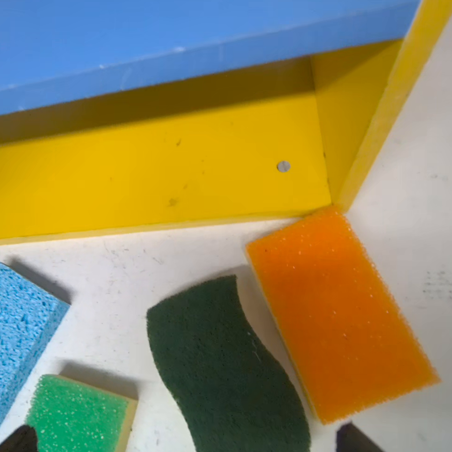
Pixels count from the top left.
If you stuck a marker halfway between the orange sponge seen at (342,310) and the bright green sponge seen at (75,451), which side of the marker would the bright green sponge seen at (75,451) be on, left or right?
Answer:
left
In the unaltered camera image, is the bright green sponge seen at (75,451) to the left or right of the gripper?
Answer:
left
